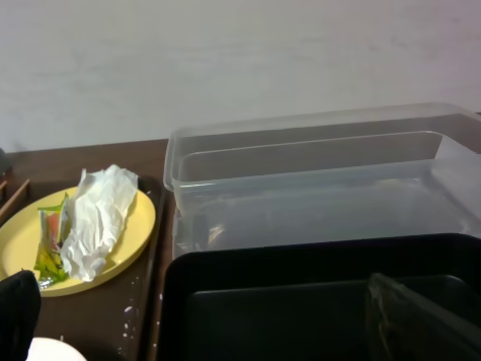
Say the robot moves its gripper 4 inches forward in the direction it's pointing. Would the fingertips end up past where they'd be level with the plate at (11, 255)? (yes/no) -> No
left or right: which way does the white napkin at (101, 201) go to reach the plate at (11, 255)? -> Left
